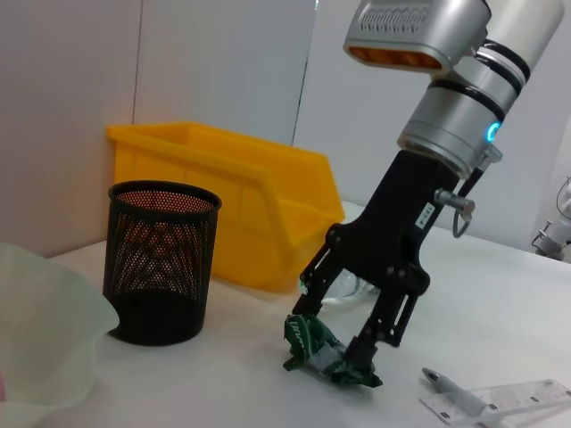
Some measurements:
distance from the yellow bin @ (x=233, y=191) to the surface at (x=559, y=221) is roughly 69 inches
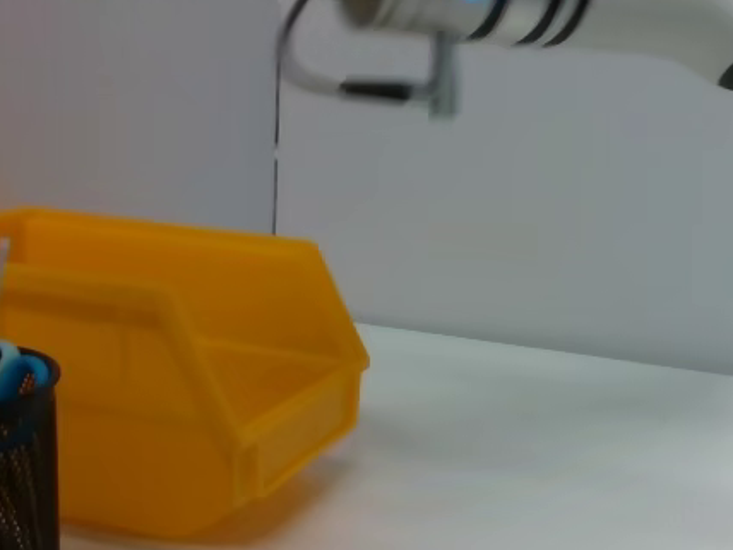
distance from the surface at (x=77, y=17) to the yellow bin @ (x=190, y=410) is roughly 12 inches
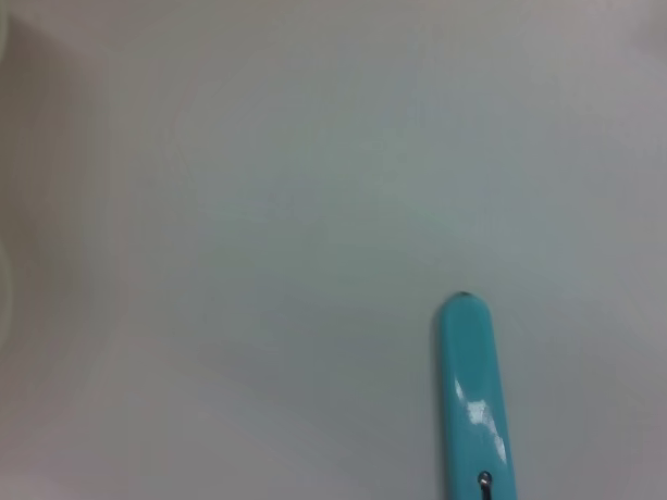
distance from the surface at (x=379, y=415) to the blue scissors @ (x=467, y=392) is roughly 1 inch
